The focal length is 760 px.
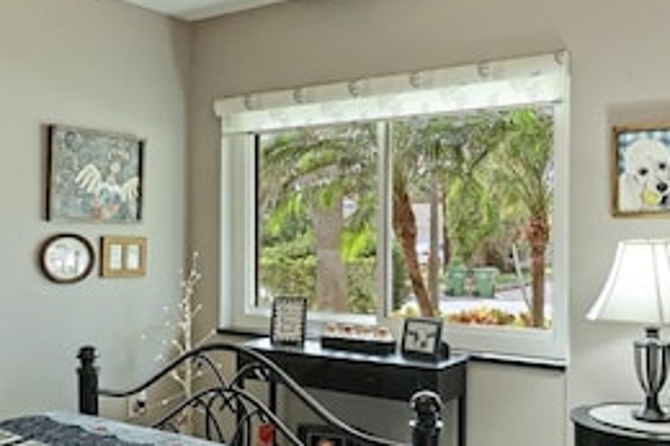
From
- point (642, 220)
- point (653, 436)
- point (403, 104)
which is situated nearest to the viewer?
point (653, 436)

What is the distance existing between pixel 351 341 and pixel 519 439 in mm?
824

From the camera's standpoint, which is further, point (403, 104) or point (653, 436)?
point (403, 104)

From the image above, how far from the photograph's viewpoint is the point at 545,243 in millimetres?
3198

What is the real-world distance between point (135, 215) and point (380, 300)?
4.30 ft

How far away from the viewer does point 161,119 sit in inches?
159

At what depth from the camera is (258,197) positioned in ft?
13.4

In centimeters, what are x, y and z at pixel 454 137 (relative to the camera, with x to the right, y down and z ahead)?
(54, -38, 346)

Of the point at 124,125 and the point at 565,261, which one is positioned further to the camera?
the point at 124,125

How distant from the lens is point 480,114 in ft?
11.1

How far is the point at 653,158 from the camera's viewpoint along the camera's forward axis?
286 centimetres

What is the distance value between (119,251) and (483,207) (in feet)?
5.81

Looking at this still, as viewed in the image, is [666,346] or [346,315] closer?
[666,346]

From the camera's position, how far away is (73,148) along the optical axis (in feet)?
11.7

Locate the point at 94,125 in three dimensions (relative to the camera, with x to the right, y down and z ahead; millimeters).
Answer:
(-1161, -467, 3681)

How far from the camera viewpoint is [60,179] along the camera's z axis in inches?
138

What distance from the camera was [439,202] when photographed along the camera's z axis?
3.50m

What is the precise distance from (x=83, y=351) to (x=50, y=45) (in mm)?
1531

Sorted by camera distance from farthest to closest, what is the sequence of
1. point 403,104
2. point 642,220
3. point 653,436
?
point 403,104
point 642,220
point 653,436

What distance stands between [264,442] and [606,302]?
1.88 meters

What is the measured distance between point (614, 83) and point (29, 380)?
9.07 ft

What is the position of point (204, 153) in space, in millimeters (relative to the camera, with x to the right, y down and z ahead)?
(-704, -370, 4125)

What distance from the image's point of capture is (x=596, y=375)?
2948 mm
